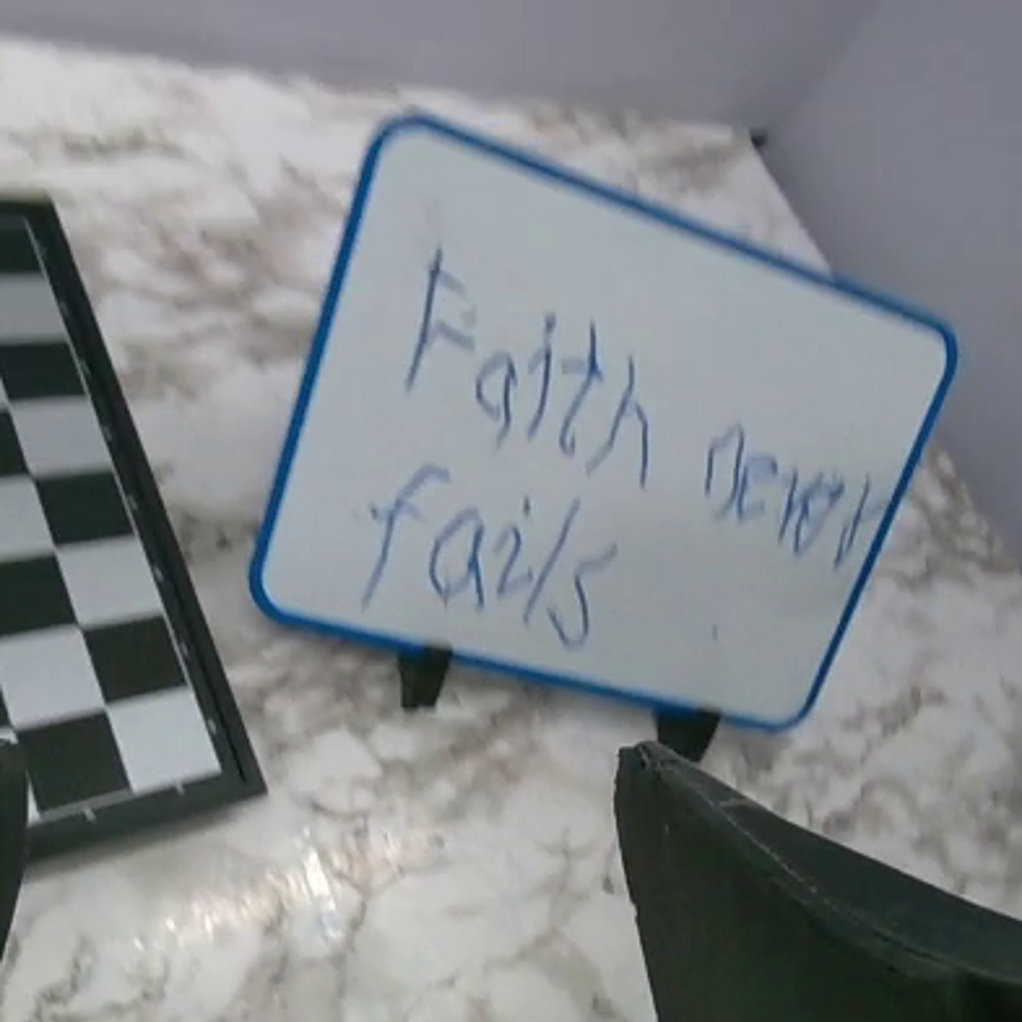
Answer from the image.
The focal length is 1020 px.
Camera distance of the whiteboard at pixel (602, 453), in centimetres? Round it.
45 cm
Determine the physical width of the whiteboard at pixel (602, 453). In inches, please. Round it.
8 in
